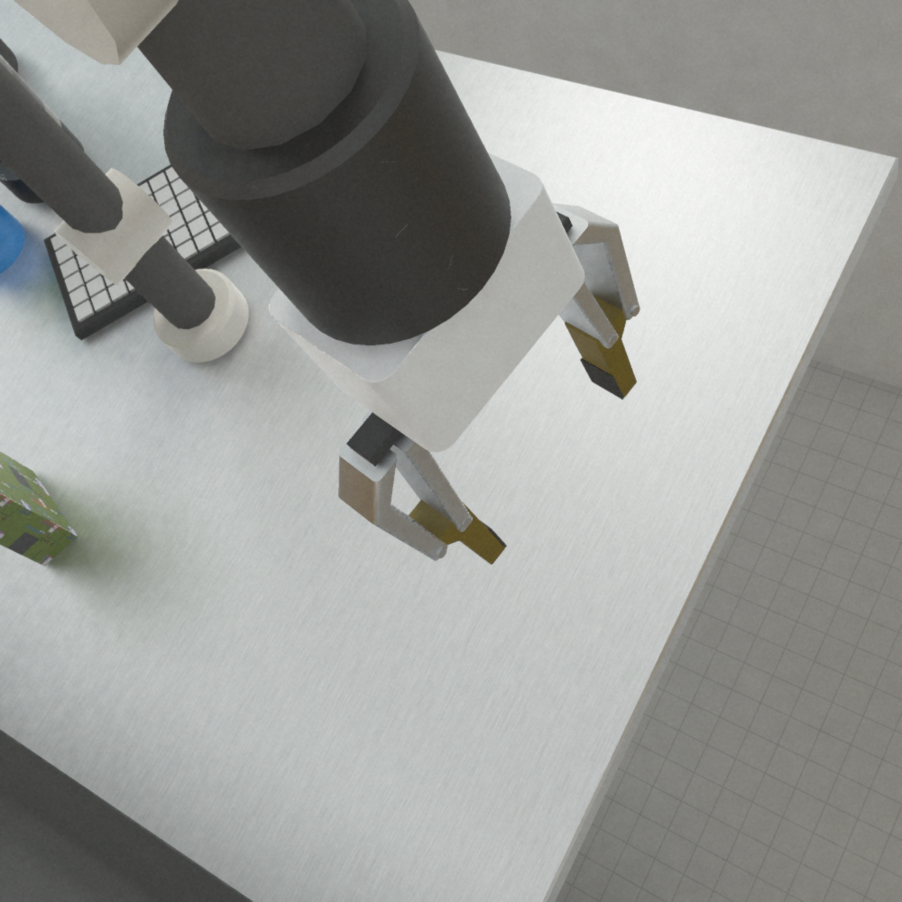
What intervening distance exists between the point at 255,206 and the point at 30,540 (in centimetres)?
74.8

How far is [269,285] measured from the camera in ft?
3.35

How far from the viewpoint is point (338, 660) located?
2.815 ft

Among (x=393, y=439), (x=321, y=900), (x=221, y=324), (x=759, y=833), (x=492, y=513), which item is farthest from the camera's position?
(x=759, y=833)

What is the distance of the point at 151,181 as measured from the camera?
109.3 centimetres

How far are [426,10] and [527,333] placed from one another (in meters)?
1.24

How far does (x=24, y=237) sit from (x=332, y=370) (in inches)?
35.31

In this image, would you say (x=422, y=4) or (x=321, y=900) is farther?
(x=422, y=4)

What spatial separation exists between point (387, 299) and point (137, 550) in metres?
0.70

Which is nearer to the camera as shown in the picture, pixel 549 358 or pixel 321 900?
pixel 321 900

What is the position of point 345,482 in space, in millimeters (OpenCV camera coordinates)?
(-37, 11, 388)

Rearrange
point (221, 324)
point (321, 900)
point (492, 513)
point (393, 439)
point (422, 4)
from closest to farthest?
point (393, 439) < point (321, 900) < point (492, 513) < point (221, 324) < point (422, 4)

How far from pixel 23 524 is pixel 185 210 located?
0.34 m

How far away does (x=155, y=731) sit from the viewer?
880 millimetres

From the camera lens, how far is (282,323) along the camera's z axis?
345 millimetres

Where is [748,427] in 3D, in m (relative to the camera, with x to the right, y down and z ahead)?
(0.223, -0.018, 0.836)

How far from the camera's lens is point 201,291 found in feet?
3.16

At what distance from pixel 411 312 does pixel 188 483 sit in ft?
2.26

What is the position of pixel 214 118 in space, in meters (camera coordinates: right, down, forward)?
(-0.056, -0.078, 0.262)

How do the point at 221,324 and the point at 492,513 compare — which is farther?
the point at 221,324

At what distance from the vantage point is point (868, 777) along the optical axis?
1555 millimetres

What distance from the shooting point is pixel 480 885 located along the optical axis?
0.76m

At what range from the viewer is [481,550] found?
1.475 ft
